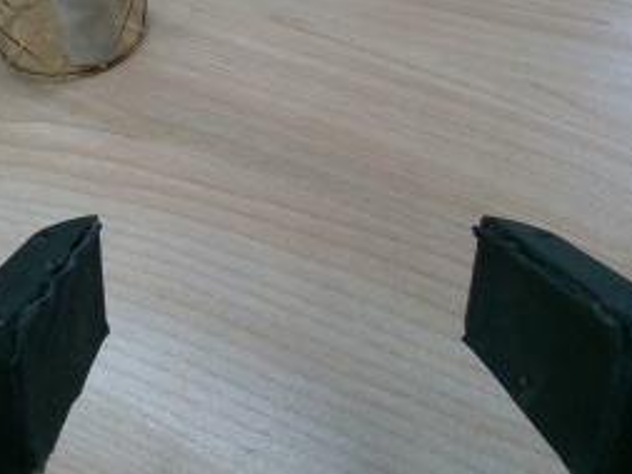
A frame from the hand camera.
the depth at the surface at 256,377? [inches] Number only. 6.0
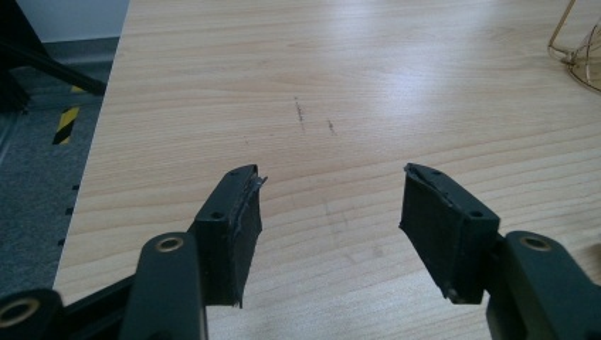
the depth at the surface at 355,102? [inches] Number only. 9.8
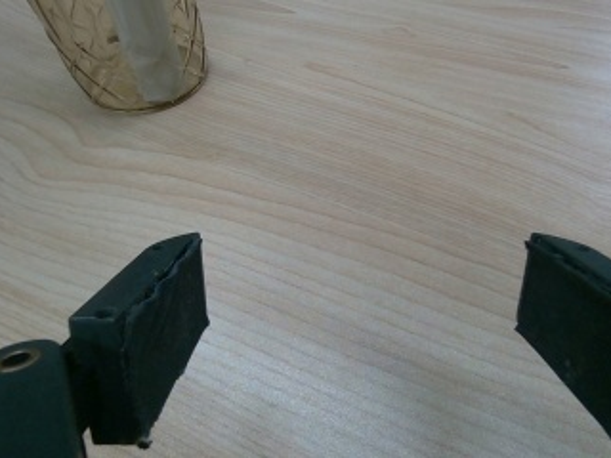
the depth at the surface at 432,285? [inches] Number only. 6.1
